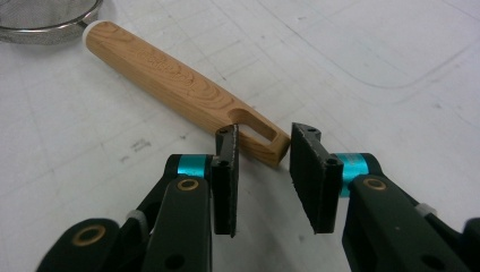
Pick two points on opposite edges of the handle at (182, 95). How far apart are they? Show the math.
Physical size ≈ 2.1 cm
Opposite edges: (174, 109), (197, 72)
Size in the image = √((197 − 174)² + (109 − 72)²) = 44 px
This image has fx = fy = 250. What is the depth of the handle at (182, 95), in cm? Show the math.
Depth = focal length × physical size ÷ size in the image = 250 × 2.1 ÷ 44 = 11.9 cm
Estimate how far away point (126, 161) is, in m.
0.115
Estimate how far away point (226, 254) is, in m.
0.095
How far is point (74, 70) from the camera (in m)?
0.143
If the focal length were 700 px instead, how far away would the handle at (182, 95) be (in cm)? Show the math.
Depth = focal length × physical size ÷ size in the image = 700 × 2.1 ÷ 44 = 33.4 cm
